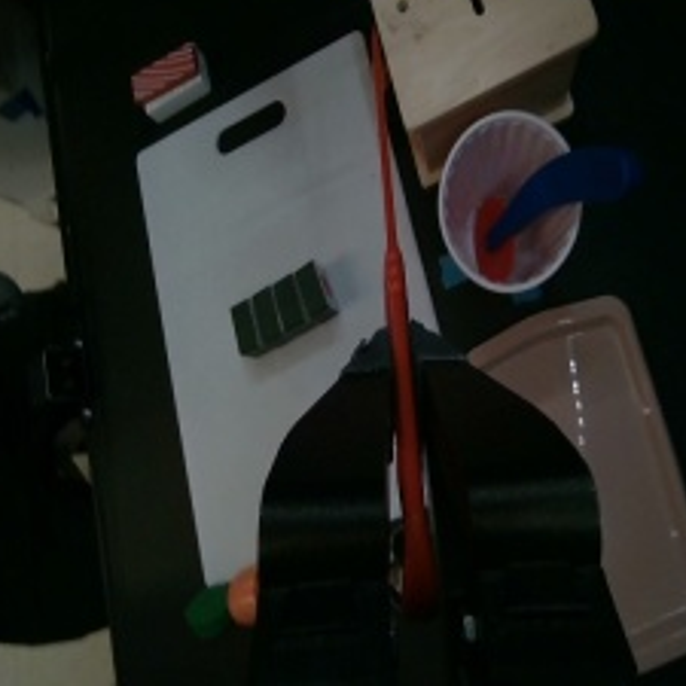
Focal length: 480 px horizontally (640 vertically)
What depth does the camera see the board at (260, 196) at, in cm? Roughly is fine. 51 centimetres
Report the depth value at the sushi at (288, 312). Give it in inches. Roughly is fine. 17 inches
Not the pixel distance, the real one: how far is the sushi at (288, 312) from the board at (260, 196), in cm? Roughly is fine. 12 centimetres
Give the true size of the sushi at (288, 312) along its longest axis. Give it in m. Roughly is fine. 0.09 metres
